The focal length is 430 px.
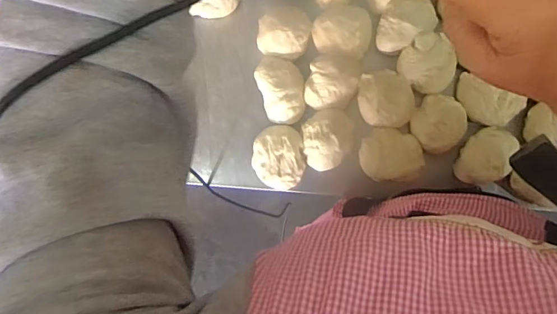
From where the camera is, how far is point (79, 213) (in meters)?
0.206

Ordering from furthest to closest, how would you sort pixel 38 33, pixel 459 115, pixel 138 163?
pixel 459 115 → pixel 138 163 → pixel 38 33

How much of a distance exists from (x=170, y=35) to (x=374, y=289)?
18.7 centimetres

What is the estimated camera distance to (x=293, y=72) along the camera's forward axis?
0.557 meters

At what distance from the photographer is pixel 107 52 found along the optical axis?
0.726ft

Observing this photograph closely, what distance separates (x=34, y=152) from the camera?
0.688 ft

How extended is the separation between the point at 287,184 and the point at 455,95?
0.237 meters

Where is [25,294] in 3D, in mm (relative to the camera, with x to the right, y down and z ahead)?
(-116, 63, 199)

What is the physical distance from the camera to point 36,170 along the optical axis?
8.16 inches

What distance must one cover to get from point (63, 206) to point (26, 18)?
94 millimetres

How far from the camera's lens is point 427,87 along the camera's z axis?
530 millimetres

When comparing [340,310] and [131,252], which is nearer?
[131,252]

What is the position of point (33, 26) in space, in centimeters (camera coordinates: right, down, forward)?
(-11.9, -6.3, 21.0)

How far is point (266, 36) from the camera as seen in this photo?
22.10 inches

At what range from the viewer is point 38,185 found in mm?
206

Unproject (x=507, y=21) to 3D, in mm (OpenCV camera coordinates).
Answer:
(127, -75, 241)

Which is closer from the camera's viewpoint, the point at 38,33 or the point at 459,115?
the point at 38,33

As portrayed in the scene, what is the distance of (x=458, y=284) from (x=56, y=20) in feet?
0.859

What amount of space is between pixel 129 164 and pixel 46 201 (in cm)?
4.4

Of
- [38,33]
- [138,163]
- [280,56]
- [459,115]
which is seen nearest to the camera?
[38,33]

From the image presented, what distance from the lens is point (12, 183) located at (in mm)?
210

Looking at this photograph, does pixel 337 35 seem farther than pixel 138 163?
Yes

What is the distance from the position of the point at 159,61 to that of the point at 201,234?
1224mm
